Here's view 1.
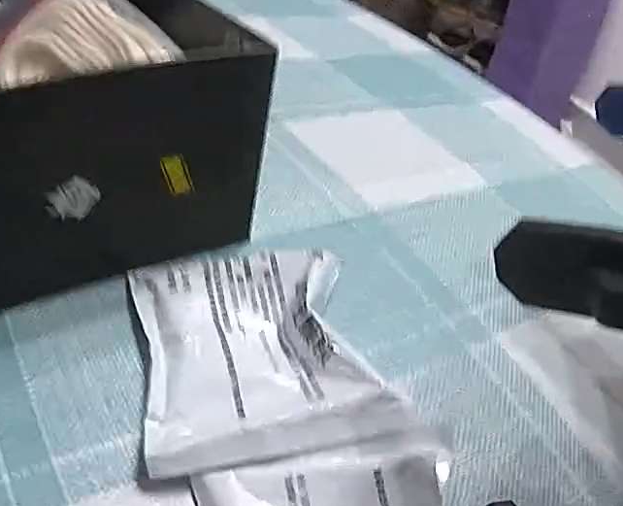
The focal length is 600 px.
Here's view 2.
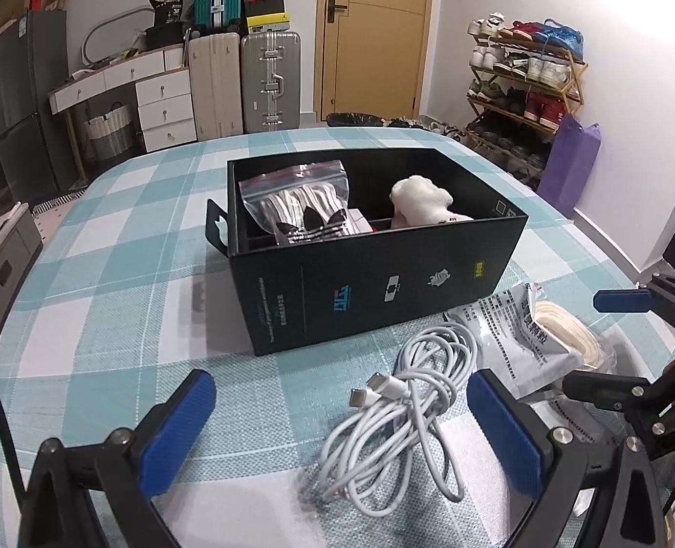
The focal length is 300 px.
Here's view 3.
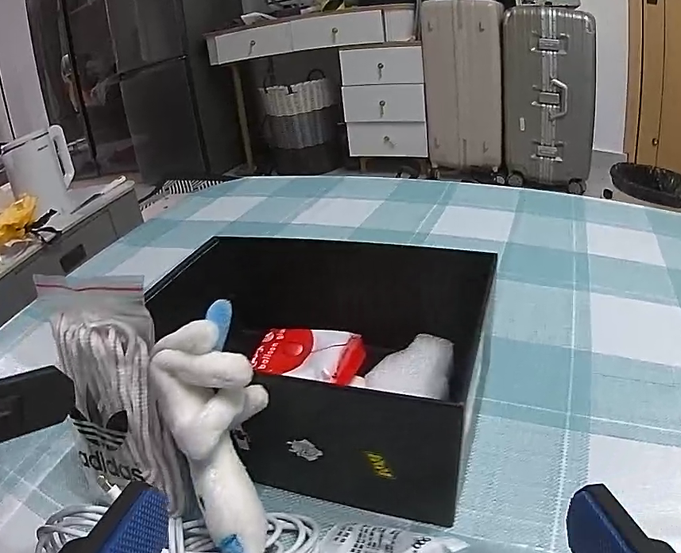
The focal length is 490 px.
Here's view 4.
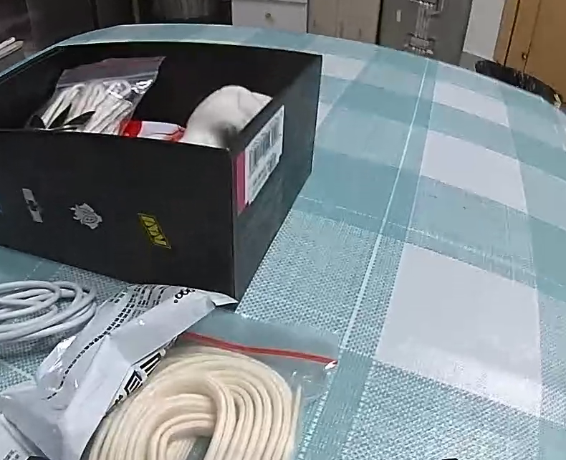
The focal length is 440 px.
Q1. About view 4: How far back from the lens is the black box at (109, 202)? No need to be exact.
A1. That's 160 mm.

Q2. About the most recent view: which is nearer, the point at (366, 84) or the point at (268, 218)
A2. The point at (268, 218) is nearer the lens.

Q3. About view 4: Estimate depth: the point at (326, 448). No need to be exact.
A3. 133 mm.

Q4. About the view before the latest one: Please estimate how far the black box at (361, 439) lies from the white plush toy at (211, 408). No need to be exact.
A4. 57 mm

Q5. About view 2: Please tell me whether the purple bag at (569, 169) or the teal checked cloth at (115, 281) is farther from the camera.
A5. That's the purple bag.

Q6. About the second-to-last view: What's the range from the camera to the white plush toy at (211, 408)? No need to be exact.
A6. Roughly 159 mm from the viewpoint.

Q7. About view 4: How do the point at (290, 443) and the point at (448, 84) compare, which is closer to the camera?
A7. The point at (290, 443).

